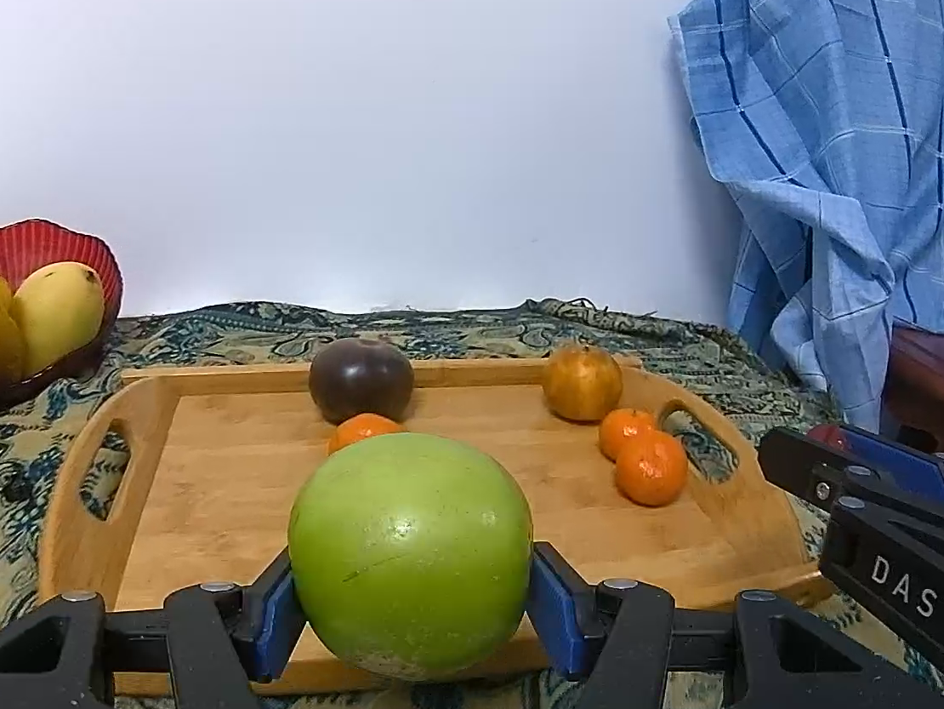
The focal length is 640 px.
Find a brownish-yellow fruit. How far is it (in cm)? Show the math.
Position in the image: (582, 380)
Endpoints: (544, 372), (621, 395)
Apparent size = sqrt((621 - 544)^2 + (395 - 372)^2) = 80 px
Physical size ≈ 5.2 cm
Depth = focal length * physical size / apparent size = 640 * 5.2 / 80 = 41.6 cm
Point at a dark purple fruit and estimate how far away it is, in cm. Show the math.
Position in the image: (361, 378)
Endpoints: (308, 384), (414, 378)
Apparent size = sqrt((414 - 308)^2 + (384 - 378)^2) = 106 px
Physical size ≈ 6.5 cm
Depth = focal length * physical size / apparent size = 640 * 6.5 / 106 = 39.2 cm
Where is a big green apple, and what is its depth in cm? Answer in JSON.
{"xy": [409, 553], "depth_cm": 11.5}
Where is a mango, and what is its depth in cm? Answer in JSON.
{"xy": [56, 316], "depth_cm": 43.0}
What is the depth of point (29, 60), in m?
0.538
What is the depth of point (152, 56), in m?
0.573
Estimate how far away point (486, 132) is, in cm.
68.0
